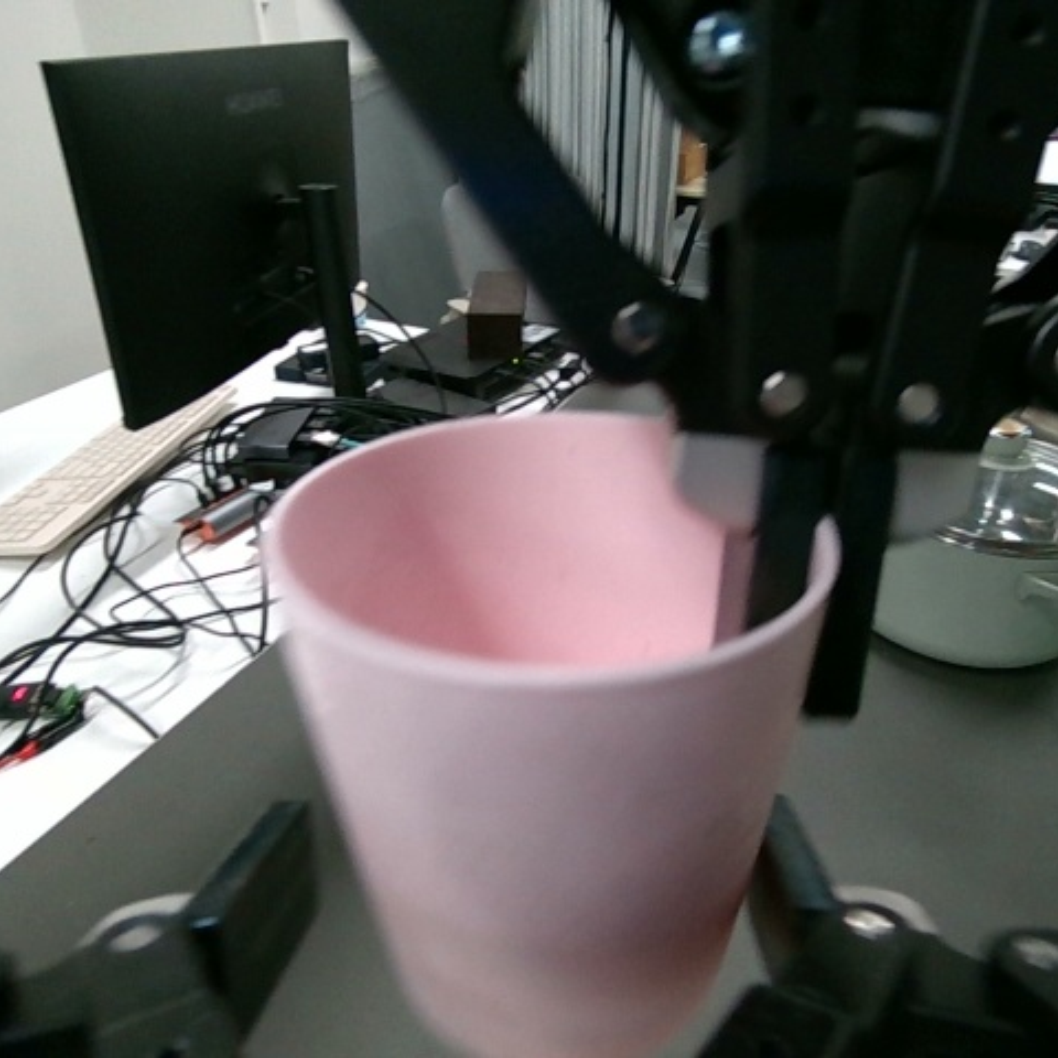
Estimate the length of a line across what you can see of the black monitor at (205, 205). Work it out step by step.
Physical size ≈ 32.1 cm
Edges: (194, 51), (219, 383)
Size in the image = √((219 − 194)² + (383 − 51)²) = 333 px
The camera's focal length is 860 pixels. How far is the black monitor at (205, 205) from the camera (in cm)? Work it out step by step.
Distance = focal length × physical size / size in the image = 860 × 32.1 / 333 = 82.9 cm
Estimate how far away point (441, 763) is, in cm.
9.0
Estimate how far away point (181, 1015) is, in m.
0.087
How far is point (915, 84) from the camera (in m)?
0.103
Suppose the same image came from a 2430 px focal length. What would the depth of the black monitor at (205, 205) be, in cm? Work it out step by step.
Distance = focal length × physical size / size in the image = 2430 × 32.1 / 333 = 234.2 cm
